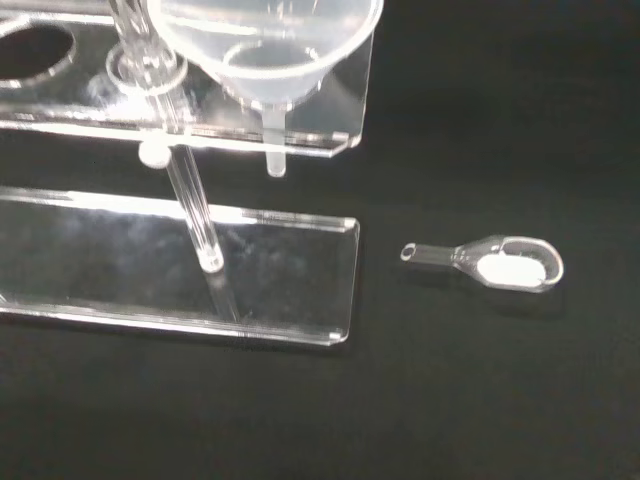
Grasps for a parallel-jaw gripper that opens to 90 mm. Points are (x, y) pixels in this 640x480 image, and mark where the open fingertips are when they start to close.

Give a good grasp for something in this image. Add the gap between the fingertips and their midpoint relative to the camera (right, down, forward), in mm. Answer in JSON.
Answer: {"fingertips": [[477, 282], [484, 236]], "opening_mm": 40, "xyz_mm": [110, 13, 426]}

